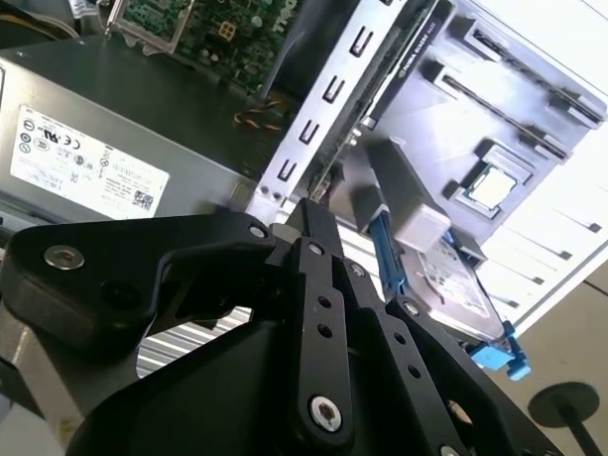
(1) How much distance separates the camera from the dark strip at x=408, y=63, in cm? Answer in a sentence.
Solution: The camera sees the dark strip at x=408, y=63 at a depth of 25.5 cm.
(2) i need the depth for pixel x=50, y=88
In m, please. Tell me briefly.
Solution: Pixel x=50, y=88 has a depth from the camera of 0.188 m.
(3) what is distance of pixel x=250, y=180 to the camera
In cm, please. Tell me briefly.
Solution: The z-distance from the camera to pixel x=250, y=180 is 21.2 cm.
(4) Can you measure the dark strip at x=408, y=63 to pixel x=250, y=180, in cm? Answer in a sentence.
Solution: In the real scene, the dark strip at x=408, y=63 and pixel x=250, y=180 are separated by 13.3 cm, point to point.
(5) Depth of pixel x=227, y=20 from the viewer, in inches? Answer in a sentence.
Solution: The estimated depth of pixel x=227, y=20 from the camera is 11.7 in.
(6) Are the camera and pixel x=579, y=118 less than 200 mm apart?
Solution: no
